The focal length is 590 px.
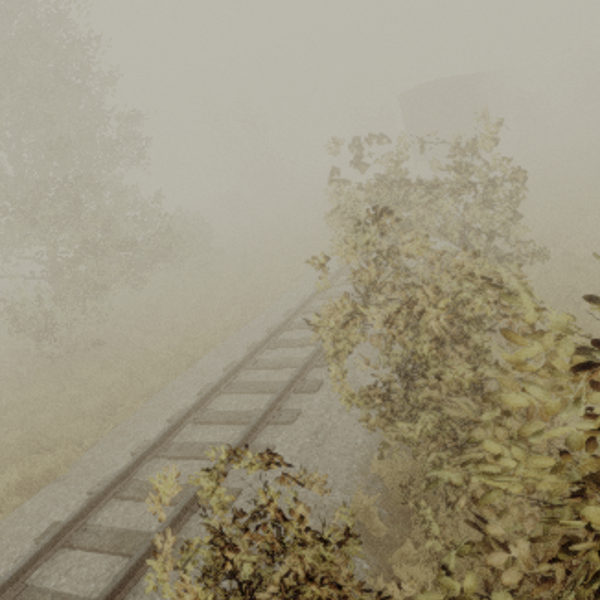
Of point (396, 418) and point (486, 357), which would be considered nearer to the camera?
point (486, 357)

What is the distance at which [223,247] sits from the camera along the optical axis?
94.6 ft

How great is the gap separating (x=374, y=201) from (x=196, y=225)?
644 inches

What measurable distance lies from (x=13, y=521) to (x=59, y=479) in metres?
1.07

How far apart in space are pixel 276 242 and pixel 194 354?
1298 centimetres

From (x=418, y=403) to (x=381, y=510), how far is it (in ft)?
6.69

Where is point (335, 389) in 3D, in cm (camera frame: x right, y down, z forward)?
(31, 84, 620)

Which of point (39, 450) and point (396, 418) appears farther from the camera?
point (39, 450)

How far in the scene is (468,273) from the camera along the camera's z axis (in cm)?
577

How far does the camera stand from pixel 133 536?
764 cm

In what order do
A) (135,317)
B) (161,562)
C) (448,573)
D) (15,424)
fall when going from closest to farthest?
(161,562) → (448,573) → (15,424) → (135,317)

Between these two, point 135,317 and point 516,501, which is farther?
point 135,317

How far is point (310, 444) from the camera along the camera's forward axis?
9.13m

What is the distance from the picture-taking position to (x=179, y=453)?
9.41m

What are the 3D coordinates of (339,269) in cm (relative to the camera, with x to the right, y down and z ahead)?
(103, -98, 1745)

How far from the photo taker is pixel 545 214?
20714 millimetres

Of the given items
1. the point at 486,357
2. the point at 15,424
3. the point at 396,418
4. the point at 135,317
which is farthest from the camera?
the point at 135,317

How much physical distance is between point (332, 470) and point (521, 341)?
5277 millimetres

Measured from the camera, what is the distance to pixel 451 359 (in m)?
5.70

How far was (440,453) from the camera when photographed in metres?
6.15

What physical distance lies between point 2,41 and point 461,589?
17.7 metres

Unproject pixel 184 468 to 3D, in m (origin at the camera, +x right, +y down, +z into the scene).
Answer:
(-1.78, 2.45, 9.07)
